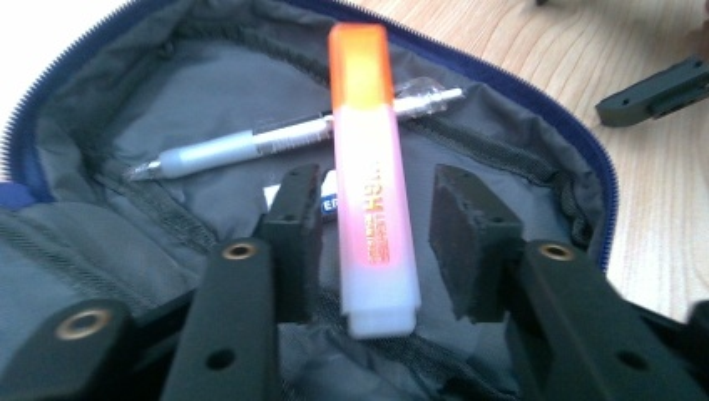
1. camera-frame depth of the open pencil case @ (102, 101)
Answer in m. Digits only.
0.153
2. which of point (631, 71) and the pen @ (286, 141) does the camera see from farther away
point (631, 71)
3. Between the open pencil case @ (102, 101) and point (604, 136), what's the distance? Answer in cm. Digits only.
23.9
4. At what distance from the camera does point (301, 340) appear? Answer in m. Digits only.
0.126
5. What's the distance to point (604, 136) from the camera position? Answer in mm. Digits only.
186
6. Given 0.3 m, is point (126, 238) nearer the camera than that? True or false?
true
